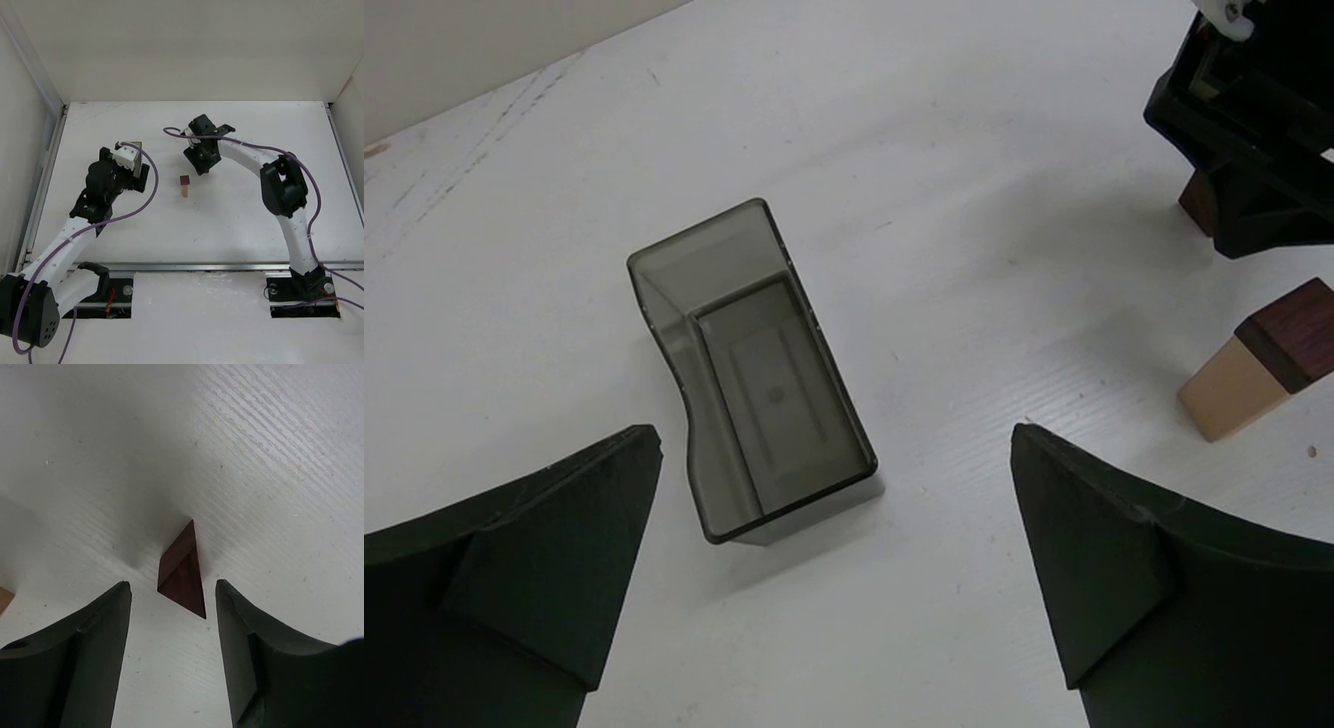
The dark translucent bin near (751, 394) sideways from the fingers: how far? Around 5.2 cm to the left.
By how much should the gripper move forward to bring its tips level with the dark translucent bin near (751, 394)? About 12.2 cm.
